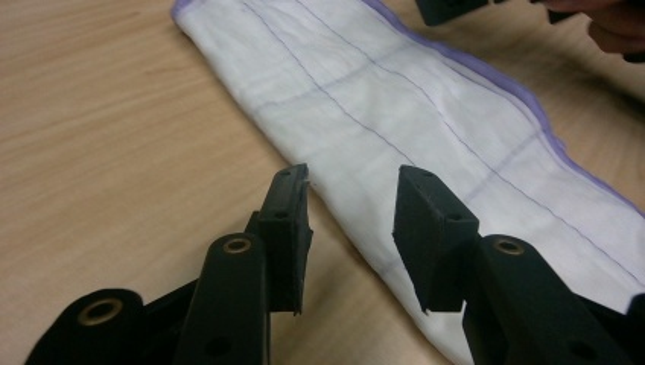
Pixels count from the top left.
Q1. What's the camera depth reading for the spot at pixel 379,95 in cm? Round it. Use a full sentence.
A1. Along the camera's viewing axis, the spot at pixel 379,95 is 19 cm out.

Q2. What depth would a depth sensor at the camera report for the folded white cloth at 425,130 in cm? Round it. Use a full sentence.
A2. As far as I can tell, the folded white cloth at 425,130 is 18 cm from the camera.

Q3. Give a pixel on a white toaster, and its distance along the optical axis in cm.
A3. I can't tell, because I don't see any white toaster.

